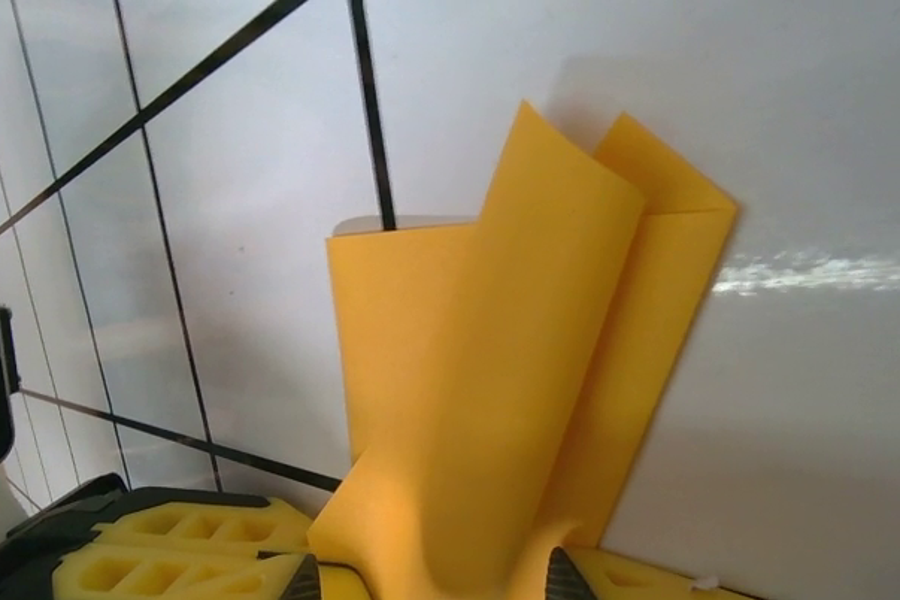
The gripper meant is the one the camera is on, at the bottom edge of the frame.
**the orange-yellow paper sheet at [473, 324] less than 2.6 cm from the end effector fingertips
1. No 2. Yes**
1. No

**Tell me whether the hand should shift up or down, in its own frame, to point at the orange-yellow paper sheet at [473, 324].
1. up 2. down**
1. up

